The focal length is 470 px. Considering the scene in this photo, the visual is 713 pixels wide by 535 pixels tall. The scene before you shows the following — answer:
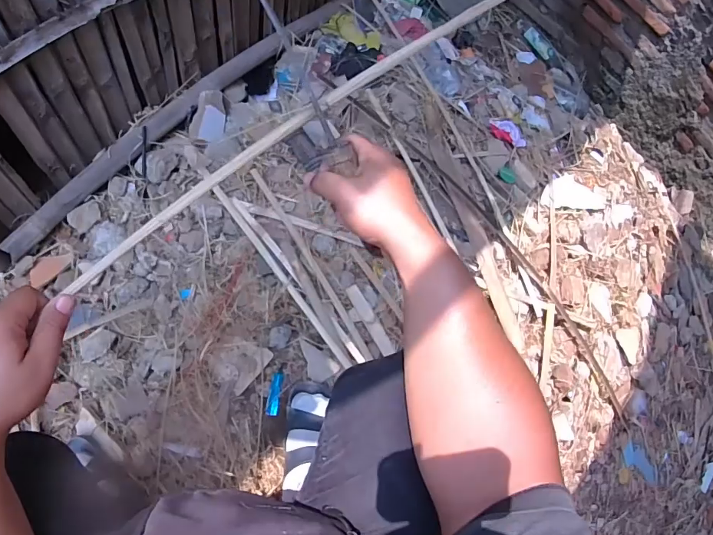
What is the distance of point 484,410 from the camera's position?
330mm

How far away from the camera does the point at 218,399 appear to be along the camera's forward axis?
0.701 m

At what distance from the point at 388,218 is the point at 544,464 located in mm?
232

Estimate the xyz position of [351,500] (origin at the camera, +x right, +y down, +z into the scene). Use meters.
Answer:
(0.006, 0.204, 0.387)

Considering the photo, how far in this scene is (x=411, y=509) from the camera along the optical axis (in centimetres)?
37.1

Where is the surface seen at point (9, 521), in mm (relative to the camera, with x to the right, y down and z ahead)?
(-229, 179, 226)

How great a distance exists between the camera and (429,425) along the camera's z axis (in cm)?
34.8

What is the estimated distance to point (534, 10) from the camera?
1152 mm

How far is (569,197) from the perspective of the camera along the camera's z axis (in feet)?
3.357

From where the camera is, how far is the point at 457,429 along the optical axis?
0.334 metres

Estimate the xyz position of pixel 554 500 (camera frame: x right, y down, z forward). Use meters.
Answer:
(0.155, 0.153, 0.290)

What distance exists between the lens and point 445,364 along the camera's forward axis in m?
0.355

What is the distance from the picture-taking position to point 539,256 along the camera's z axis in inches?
38.07
